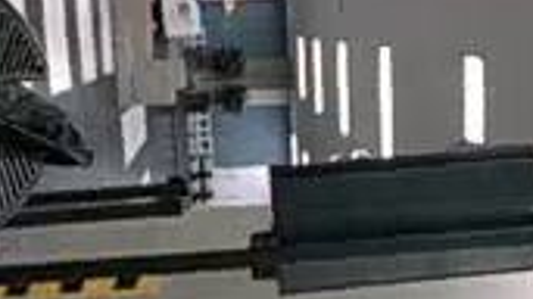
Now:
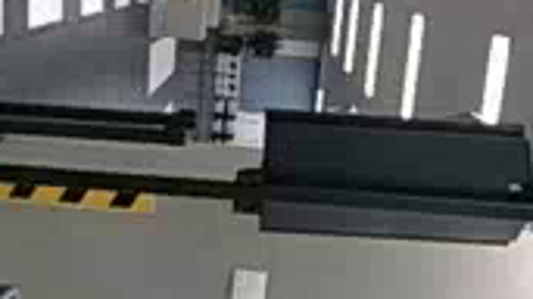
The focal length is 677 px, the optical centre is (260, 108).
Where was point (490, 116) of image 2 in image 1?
[476, 139]
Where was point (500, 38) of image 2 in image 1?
[472, 60]
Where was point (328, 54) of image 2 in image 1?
[297, 99]
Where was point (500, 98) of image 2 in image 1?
[482, 119]
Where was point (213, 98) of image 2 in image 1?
[188, 158]
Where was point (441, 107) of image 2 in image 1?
[421, 136]
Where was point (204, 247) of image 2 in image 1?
out of view
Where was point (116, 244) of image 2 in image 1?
out of view
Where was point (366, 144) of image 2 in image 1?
[378, 189]
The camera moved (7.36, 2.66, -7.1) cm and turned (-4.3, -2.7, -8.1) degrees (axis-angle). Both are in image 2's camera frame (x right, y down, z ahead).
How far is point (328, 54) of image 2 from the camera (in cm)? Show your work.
Same point in image 1: (297, 99)
Lens distortion: small
Corrected for the turn = (297, 99) rotated by (4.3, 2.7, 8.1) degrees = (334, 56)
Disparity in x = 334 - 328 = 6 px, too small to triangulate
Estimated depth: about 1125.4 cm
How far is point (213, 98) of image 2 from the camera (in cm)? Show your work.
Same point in image 1: (188, 158)
Lens distortion: small
Corrected for the turn = (188, 158) rotated by (4.3, 2.7, 8.1) degrees = (217, 99)
Disparity in x = 217 - 213 = 4 px, too small to triangulate
Estimated depth: about 1127.1 cm
